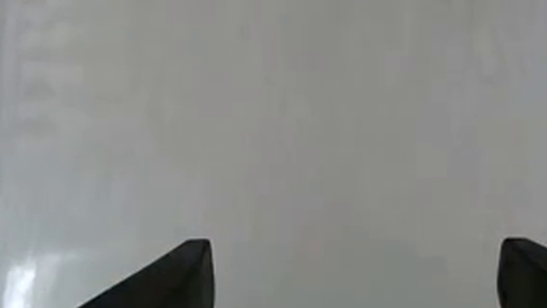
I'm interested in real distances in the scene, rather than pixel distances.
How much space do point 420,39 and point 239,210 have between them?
0.145m

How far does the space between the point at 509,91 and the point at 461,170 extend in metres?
0.061

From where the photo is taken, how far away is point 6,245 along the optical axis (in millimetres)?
273

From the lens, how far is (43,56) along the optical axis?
306 millimetres

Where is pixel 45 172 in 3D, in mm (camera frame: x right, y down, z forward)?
(-103, 8, 287)

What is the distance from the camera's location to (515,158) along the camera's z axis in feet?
1.115

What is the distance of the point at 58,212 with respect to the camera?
0.282 metres

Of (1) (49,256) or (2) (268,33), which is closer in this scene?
(1) (49,256)

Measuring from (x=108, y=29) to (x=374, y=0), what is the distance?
14.7 centimetres

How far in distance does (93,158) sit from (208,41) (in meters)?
0.085

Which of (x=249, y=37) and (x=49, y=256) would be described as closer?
(x=49, y=256)

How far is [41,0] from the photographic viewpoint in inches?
12.43

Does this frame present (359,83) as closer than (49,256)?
No

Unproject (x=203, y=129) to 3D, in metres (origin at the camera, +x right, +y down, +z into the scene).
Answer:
(-0.034, -0.012, 0.309)

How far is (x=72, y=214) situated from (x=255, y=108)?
102 millimetres

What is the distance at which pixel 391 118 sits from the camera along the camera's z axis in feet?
1.088

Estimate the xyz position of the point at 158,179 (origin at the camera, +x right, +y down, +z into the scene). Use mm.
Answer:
(-54, 12, 297)

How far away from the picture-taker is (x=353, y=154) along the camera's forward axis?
1.052 ft

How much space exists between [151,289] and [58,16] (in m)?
0.262

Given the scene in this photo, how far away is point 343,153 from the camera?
320mm

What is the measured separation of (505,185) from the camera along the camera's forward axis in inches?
13.13
